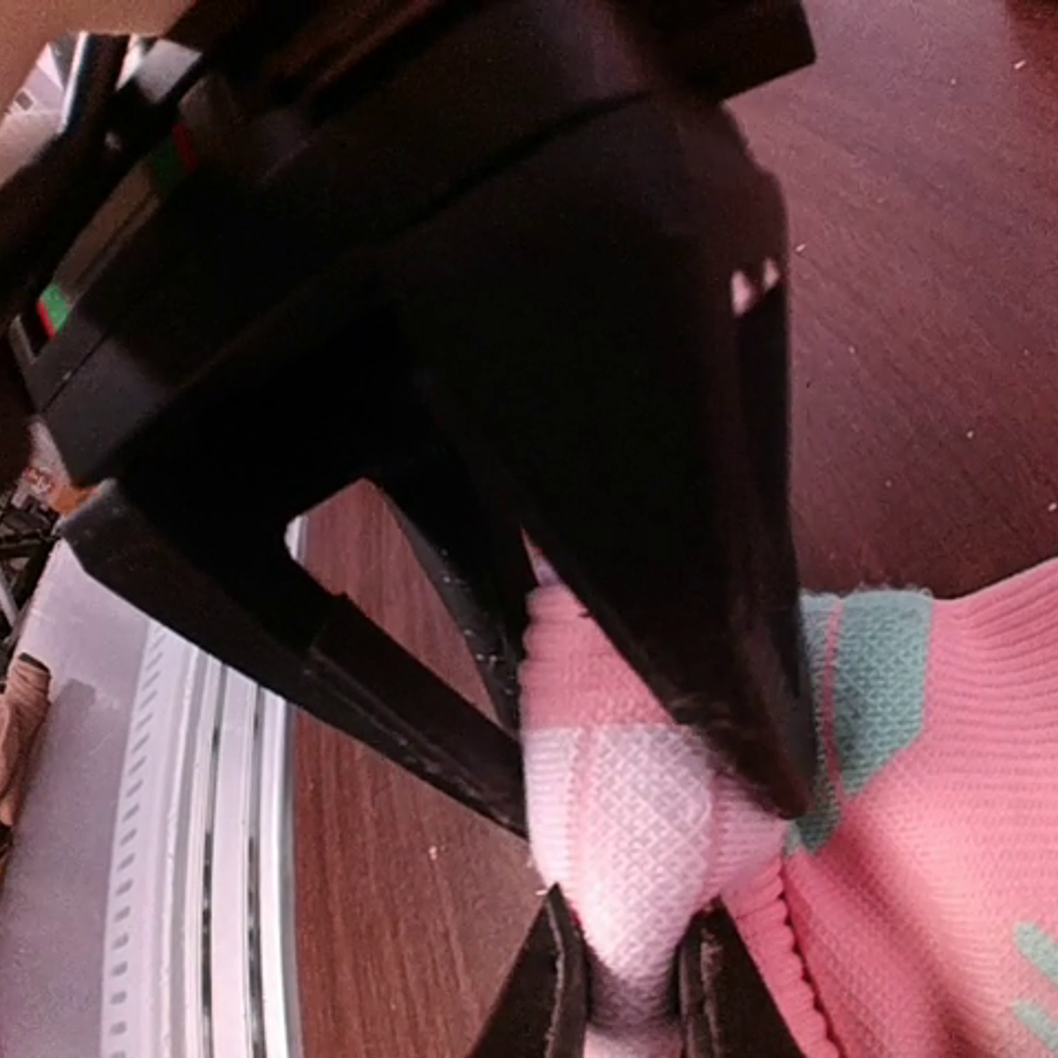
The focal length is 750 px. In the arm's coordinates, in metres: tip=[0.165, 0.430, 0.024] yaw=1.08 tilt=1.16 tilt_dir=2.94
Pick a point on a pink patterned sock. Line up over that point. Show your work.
Pink patterned sock: pixel (1050, 854)
Going straight down, the gripper lands at: (635, 924)
Gap right in the image ≈ 0.054 m
Gap up in the image ≈ 0.001 m
Image right, in the arm's axes = (cos(yaw), sin(yaw)) = (cos(1.08), sin(1.08)) = (0.471, 0.882)
Image up, in the arm's axes = (-sin(yaw), cos(yaw)) = (-0.882, 0.471)
Move = gap right × image right + gap up × image up = 0.054 × (0.471, 0.882) + 0.001 × (-0.882, 0.471) = (0.025, 0.048) m
New position = tip + move = (0.165, 0.430) + (0.025, 0.048) = (0.190, 0.478) m
Distance to move = √(0.025² + 0.048²) = 0.054 m
Lined up before the move (within 0.02 m)? 0.054 ≥ 0.02, so no
